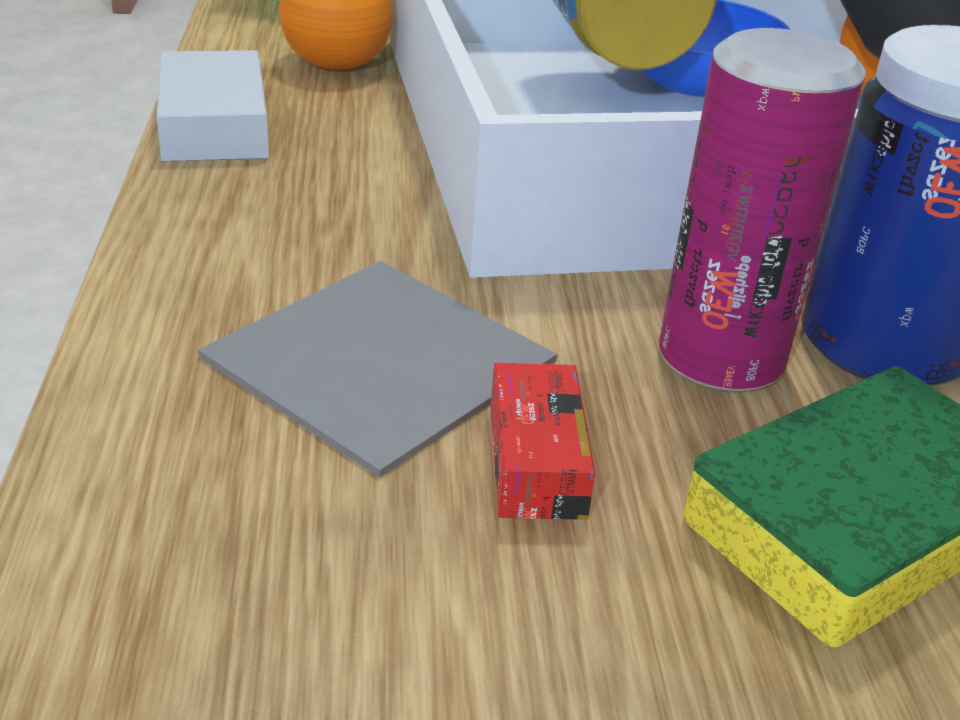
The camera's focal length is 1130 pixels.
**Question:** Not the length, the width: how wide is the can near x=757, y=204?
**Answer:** ~5 centimeters

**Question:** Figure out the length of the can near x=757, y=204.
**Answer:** ~14 centimeters

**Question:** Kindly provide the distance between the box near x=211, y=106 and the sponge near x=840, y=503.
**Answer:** ~39 centimeters

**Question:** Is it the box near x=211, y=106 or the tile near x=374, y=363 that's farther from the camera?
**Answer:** the box

